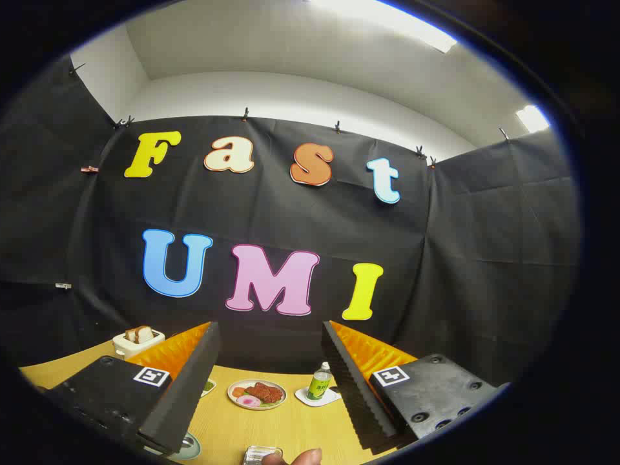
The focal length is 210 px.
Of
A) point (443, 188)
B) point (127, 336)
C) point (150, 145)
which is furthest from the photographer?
point (443, 188)

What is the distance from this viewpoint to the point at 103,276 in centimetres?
62.5

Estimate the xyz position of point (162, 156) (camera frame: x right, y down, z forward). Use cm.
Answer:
(-67.8, -43.2, 76.5)

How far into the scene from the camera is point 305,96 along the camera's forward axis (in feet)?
3.447

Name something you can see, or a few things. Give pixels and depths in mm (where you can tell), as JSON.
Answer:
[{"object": "food plate", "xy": [257, 394], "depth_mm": 480}, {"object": "toaster", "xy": [138, 341], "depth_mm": 448}, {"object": "white coaster", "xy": [307, 397], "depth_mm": 499}, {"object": "wooden counter", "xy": [244, 429]}]

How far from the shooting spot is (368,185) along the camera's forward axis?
0.919 m

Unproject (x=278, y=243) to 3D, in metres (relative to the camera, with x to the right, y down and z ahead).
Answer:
(-0.122, 0.050, 0.807)

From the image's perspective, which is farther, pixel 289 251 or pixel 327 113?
pixel 327 113

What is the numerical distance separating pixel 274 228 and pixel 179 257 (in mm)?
414

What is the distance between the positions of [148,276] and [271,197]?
0.660 metres

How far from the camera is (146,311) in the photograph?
0.662 meters

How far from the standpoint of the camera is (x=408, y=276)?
0.914 meters

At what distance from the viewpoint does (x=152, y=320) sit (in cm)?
66.2

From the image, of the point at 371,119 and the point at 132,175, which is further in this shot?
the point at 371,119

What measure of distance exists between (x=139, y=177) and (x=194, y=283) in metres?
0.643

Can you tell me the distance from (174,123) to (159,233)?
690 millimetres

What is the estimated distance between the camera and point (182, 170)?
77.1 cm

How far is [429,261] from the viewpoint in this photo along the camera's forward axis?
3.015ft
